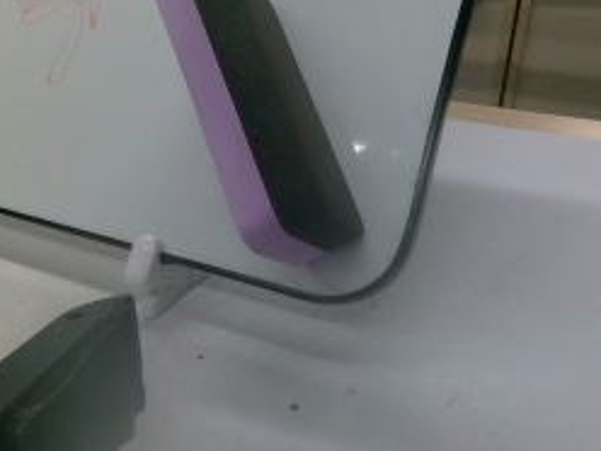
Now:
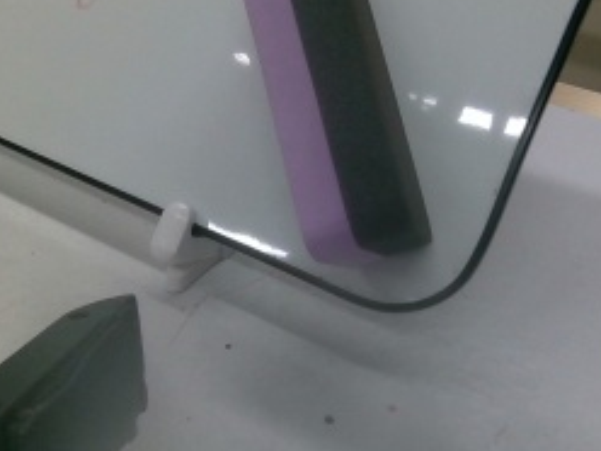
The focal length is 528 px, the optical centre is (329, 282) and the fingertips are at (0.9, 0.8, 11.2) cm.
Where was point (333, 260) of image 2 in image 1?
[275, 255]
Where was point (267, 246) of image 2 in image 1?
[223, 259]
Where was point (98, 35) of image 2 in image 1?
[65, 105]
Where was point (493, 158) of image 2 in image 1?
[409, 159]
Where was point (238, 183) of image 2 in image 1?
[195, 211]
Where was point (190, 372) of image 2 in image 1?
[166, 381]
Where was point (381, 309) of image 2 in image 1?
[330, 302]
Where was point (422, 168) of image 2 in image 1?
[350, 174]
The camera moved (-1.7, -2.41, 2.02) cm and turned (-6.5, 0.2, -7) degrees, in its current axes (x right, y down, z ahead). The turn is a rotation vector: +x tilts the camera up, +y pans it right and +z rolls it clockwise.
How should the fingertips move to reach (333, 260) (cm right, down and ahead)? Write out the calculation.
Match in image 1: (275, 255)
Lens distortion: small
With the camera's turn undone = (275, 255) rotated by (6.5, -0.2, 7) degrees = (280, 188)
Shift in y = 188 − 260 = -72 px
Pixels from centre = 188 − 282 = -94 px
Depth = (focal length × move down − pixels from centre × move ahead) ÷ shift = (528 × (-2.41) − (-94) × 2.02) ÷ (-72) = (-1272.48 − (-189.88)) ÷ (-72) = -1082.6 ÷ (-72) = 15.0 cm
Right of the camera = (x − centre x) × depth ÷ focal length = (333 − 329) × 15.0 ÷ 528 = 0.1 cm
Down from the camera = (y − centre y) × depth ÷ focal length = (260 − 282) × 15.0 ÷ 528 = -0.6 cm
From the fingertips = (right, down, depth) − fingertips = (0.1, -0.6, 15.0) − (0.9, 0.8, 11.2) = (-0.8, -1.4, 3.8) cm
Between the fingers? no
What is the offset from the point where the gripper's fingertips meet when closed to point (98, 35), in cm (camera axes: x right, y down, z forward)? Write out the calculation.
Match in image 1: (65, 105)
Lens distortion: small
With the camera's turn undone = (65, 105) rotated by (6.5, -0.2, 7) degrees = (78, 2)
Shift in y = 2 − 35 = -33 px
Pixels from centre = 2 − 282 = -280 px
Depth = (focal length × move down − pixels from centre × move ahead) ÷ shift = (528 × (-2.41) − (-280) × 2.02) ÷ (-33) = (-1272.48 − (-565.6)) ÷ (-33) = -706.88 ÷ (-33) = 21.4 cm
Right of the camera ≈ -9.4 cm
Down from the camera ≈ -10.1 cm
From the fingertips = (right, down, depth) − fingertips = (-9.4, -10.1, 21.4) − (0.9, 0.8, 11.2) = (-10.3, -10.9, 10.2) cm
Between the fingers? no
